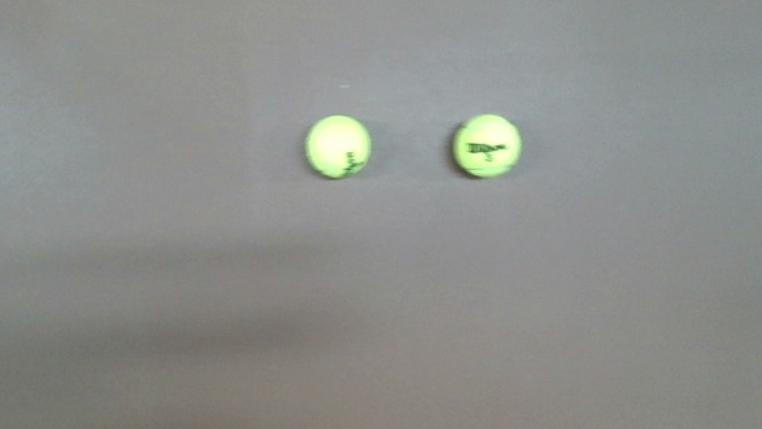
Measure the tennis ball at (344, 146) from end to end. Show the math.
Actual span ≈ 7.1 cm
Edges: (306, 146), (370, 146)
Span in pixels = 370 − 306 = 64 px
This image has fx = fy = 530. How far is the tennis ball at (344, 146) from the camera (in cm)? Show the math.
Distance from the camera = focal length × actual span / span in pixels = 530 × 7.1 / 64 = 58.8 cm
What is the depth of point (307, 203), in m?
0.63
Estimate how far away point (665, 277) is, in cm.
65.9
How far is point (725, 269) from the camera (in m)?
0.66
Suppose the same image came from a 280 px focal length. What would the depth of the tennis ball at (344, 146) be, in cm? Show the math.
Distance from the camera = focal length × actual span / span in pixels = 280 × 7.1 / 64 = 31.1 cm
